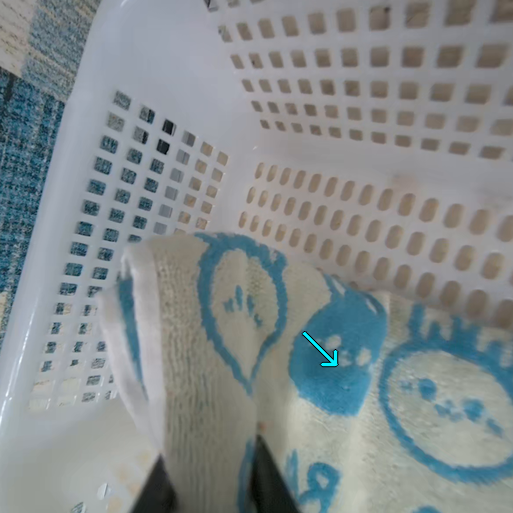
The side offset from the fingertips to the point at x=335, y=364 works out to 5 centimeters to the right.
